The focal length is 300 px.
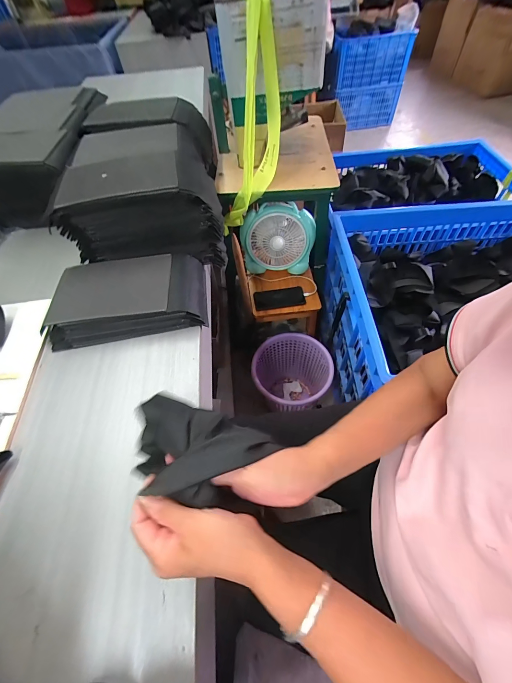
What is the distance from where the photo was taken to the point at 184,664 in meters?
0.31

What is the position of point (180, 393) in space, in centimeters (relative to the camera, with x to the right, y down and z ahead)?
(-12.5, 8.6, 49.0)

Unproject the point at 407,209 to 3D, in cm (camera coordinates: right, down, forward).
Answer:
(47.4, -41.3, 93.0)

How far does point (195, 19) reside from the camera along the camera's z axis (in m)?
1.90

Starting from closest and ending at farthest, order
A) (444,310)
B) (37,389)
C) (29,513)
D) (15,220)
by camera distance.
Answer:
(29,513), (37,389), (15,220), (444,310)

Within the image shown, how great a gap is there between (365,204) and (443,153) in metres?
0.47

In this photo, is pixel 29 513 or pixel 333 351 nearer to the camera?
pixel 29 513

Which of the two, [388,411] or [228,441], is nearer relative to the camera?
[228,441]

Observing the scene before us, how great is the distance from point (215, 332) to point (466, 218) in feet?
2.96

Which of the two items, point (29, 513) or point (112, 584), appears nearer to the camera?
point (112, 584)

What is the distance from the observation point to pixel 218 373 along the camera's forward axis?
1.06 m

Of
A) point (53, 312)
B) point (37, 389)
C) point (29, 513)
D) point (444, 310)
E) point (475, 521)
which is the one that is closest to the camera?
point (475, 521)

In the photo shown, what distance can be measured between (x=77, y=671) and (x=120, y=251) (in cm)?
59.9

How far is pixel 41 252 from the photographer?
66.7cm

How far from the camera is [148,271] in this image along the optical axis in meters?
0.60

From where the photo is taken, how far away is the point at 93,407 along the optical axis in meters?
0.49

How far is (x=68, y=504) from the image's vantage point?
16.33 inches

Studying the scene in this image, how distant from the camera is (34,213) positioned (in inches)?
30.22

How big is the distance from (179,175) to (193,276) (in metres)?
0.18

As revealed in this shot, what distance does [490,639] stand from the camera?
0.20m

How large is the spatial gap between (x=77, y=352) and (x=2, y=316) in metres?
0.17

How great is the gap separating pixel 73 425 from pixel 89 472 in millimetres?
81

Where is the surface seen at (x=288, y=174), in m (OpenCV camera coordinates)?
(0.089, -0.460, 0.818)
